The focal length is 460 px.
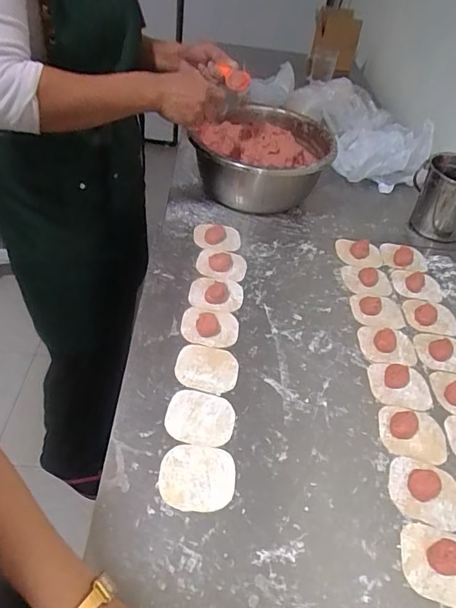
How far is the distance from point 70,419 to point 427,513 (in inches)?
32.61

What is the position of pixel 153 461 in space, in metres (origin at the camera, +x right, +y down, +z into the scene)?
(-0.085, 0.179, 0.522)

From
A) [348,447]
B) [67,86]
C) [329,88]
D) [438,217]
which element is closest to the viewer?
[348,447]

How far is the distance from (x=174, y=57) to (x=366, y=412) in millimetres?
765

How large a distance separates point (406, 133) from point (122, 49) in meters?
0.63

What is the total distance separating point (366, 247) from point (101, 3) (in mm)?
616

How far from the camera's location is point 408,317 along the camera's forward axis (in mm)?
737

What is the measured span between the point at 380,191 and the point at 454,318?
0.38 metres

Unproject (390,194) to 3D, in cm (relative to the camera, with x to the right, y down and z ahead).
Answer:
(35.3, -23.8, 99.8)

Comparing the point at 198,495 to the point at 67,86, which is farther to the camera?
the point at 67,86

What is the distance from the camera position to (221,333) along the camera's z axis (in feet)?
2.20

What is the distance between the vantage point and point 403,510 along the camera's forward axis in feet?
1.68

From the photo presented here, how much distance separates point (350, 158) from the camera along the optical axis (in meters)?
0.98

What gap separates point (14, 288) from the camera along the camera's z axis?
1745mm

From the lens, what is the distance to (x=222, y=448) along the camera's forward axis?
542mm

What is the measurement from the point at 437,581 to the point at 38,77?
0.77 m

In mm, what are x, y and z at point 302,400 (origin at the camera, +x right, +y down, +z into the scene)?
(97, 127, 604)

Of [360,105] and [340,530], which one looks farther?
[360,105]

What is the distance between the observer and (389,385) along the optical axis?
2.086 feet

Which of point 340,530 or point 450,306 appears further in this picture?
point 450,306

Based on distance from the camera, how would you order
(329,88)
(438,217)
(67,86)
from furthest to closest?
(329,88) → (438,217) → (67,86)

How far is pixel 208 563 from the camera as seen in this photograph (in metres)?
0.45

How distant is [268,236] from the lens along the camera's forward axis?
2.800ft
